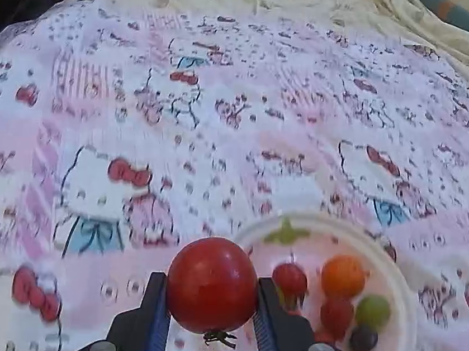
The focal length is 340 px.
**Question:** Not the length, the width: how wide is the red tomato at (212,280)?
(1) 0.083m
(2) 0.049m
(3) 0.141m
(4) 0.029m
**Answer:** 4

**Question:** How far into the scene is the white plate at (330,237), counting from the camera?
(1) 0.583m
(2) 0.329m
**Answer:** 2

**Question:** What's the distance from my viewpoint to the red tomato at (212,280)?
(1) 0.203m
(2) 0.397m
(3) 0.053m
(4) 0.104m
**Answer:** 4

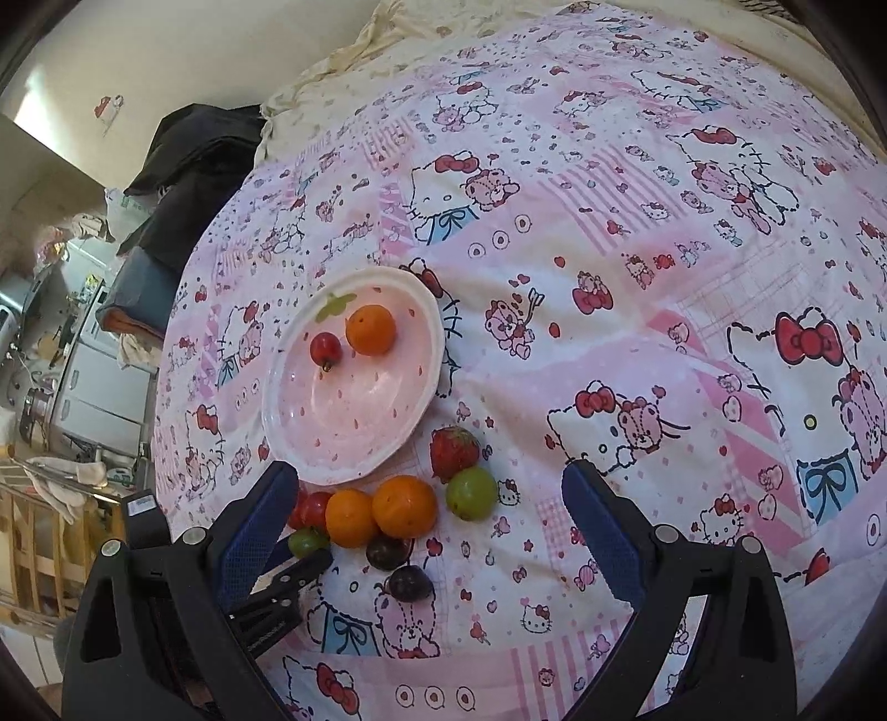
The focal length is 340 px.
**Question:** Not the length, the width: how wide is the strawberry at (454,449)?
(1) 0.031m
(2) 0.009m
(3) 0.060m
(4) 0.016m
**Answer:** 1

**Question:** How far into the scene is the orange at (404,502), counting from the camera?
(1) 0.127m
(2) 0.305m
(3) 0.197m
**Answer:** 3

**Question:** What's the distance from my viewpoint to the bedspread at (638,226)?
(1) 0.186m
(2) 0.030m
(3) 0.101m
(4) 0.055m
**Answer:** 1

